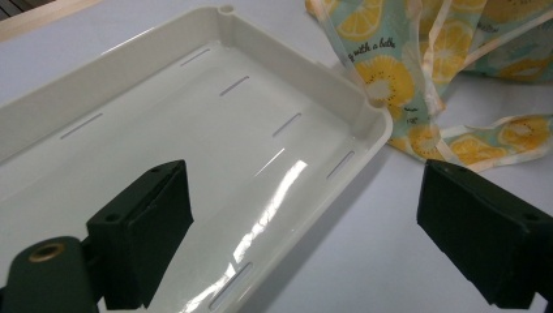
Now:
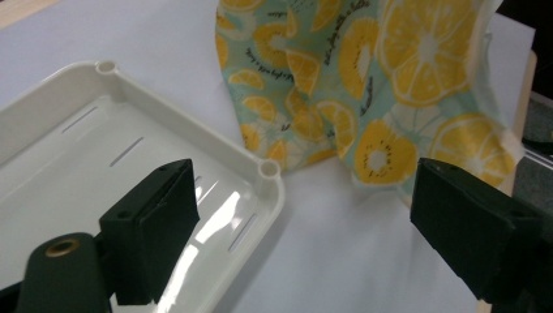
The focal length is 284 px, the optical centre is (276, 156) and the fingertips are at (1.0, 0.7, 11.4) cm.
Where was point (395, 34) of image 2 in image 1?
out of view
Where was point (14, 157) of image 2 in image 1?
[143, 81]
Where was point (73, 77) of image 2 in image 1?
[197, 18]
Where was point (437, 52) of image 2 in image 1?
out of view
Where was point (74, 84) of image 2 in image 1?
[196, 24]
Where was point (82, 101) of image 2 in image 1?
[199, 42]
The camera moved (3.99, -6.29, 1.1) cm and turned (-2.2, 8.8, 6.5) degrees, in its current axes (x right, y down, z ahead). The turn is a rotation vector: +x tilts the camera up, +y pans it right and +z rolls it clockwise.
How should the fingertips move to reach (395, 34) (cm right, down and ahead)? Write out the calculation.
Match in image 1: out of view, so can't triangulate
Depth ≈ 13.6 cm
Right of the camera = (x - centre x) · depth / focal length = (395 - 276) · 13.6 / 284 = 5.7 cm
Down from the camera = (y - centre y) · depth / focal length = (34 - 156) · 13.6 / 284 = -5.8 cm
From the fingertips = (right, down, depth) - fingertips = (5.7, -5.8, 13.6) - (1.0, 0.7, 11.4) = (4.7, -6.5, 2.2) cm
Between the fingers? no
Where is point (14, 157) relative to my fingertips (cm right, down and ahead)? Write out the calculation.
Match in image 1: (143, 81)
Lens distortion: small
With the camera's turn undone = (143, 81) rotated by (2.2, -8.8, -6.5) degrees = (74, 81)
Disparity in y = 81 - 157 = -76 px
Pixels from centre = 81 - 156 = -75 px
Depth = (focal length · move down - pixels from centre · move ahead) / disparity = (284 · (-6.29) - (-75) · 1.1) / (-76) = (-1786.36 - (-82.5)) / (-76) = -1703.86 / (-76) = 22.4 cm
Right of the camera ≈ -20.9 cm
Down from the camera ≈ 0.0 cm
From the fingertips = (right, down, depth) - fingertips = (-20.9, 0.0, 22.4) - (1.0, 0.7, 11.4) = (-21.9, -0.7, 11.0) cm
Between the fingers? no
